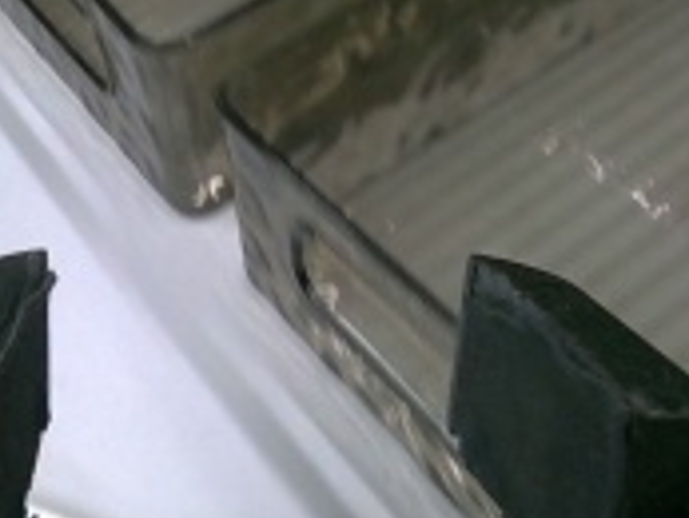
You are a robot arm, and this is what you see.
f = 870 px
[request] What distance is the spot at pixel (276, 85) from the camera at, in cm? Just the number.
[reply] 23.0
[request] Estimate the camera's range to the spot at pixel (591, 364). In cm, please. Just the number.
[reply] 8.0
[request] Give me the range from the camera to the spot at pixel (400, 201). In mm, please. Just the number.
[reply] 285
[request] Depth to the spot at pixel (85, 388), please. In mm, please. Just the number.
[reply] 246
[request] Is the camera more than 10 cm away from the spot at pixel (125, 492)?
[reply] yes
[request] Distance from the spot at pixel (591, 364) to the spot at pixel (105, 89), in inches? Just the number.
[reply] 8.7
